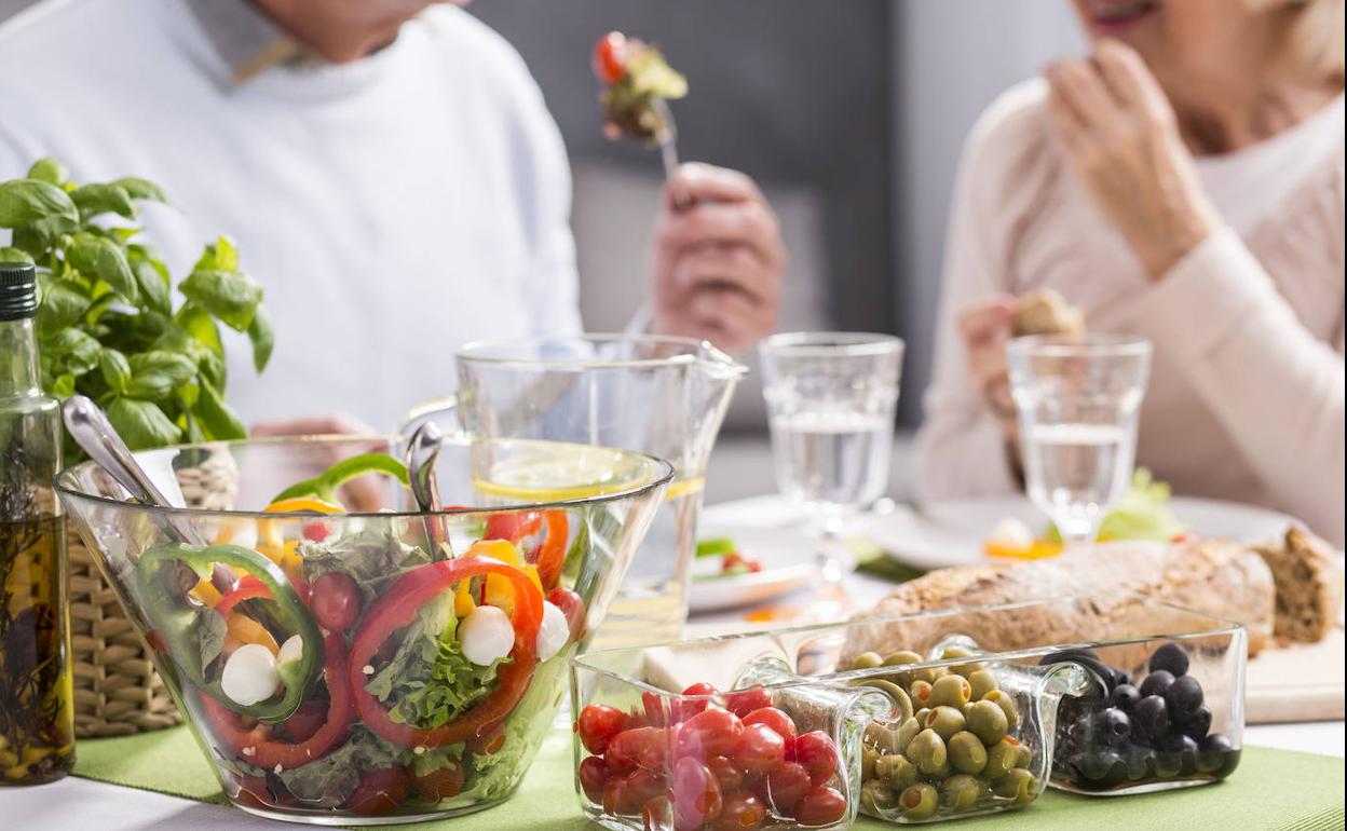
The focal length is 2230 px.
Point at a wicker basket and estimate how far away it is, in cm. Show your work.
Position in the image: (114, 639)
Opposite edges: (85, 736), (212, 452)
Apparent size = √((212 - 85)² + (736 - 452)²) = 311 px
Physical size ≈ 14.5 cm
Depth = focal length · physical size / apparent size = 2230 · 14.5 / 311 = 104.0 cm
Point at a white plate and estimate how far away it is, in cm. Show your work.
Position in the image: (978, 517)
Opposite edges: (869, 530), (1289, 517)
Apparent size = √((1289 - 869)² + (530 - 517)²) = 420 px
Physical size ≈ 27.9 cm
Depth = focal length · physical size / apparent size = 2230 · 27.9 / 420 = 148.1 cm
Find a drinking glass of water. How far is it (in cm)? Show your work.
Position in the image: (831, 431)
Opposite edges: (831, 331), (831, 614)
Apparent size = 614 - 331 = 283 px
Physical size ≈ 16.5 cm
Depth = focal length · physical size / apparent size = 2230 · 16.5 / 283 = 130.0 cm
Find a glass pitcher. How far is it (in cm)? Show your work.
Position in the image: (602, 414)
Opposite edges: (525, 340), (685, 617)
Apparent size = √((685 - 525)² + (617 - 340)²) = 320 px
Physical size ≈ 15.7 cm
Depth = focal length · physical size / apparent size = 2230 · 15.7 / 320 = 109.4 cm
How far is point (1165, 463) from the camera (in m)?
1.879
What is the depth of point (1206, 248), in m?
1.587
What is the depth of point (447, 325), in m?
1.877
